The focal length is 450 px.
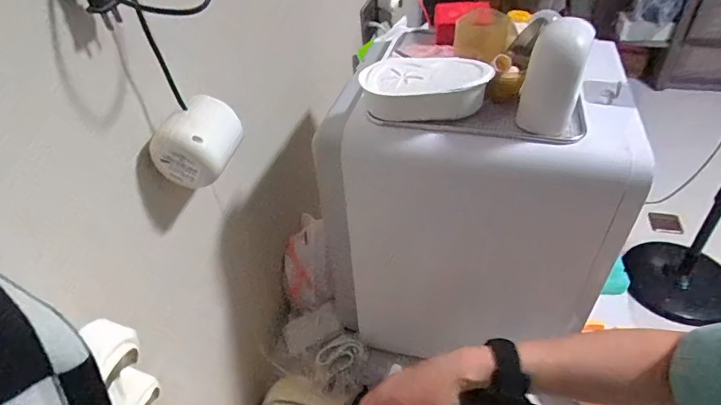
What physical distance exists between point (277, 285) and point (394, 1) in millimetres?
723

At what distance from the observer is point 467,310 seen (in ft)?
2.062

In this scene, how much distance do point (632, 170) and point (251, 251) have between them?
576 millimetres

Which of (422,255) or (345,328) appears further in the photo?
(345,328)

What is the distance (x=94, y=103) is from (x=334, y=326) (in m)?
0.543

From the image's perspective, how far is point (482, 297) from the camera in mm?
613

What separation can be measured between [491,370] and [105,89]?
1.417 ft

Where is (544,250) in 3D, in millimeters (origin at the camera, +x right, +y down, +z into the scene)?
(225, 58, 544)

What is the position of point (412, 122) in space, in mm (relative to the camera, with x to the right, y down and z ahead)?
(55, -85, 473)

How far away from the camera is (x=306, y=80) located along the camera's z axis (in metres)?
1.004

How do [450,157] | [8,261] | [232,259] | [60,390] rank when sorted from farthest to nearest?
1. [232,259]
2. [8,261]
3. [450,157]
4. [60,390]

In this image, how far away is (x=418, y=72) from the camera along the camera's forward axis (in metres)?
0.488

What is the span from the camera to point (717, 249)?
4.744 ft

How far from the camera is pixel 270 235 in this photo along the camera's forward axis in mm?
779

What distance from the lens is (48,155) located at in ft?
1.767

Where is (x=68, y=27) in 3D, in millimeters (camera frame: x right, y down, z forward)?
(-223, -134, 341)

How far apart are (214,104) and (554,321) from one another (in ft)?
1.650

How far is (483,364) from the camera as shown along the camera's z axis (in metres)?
0.433

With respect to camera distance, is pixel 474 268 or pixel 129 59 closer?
pixel 129 59

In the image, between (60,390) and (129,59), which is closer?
(60,390)

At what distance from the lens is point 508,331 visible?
0.629 meters

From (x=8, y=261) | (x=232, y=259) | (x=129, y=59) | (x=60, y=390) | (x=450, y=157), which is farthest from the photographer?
(x=232, y=259)

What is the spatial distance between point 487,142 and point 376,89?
0.415ft
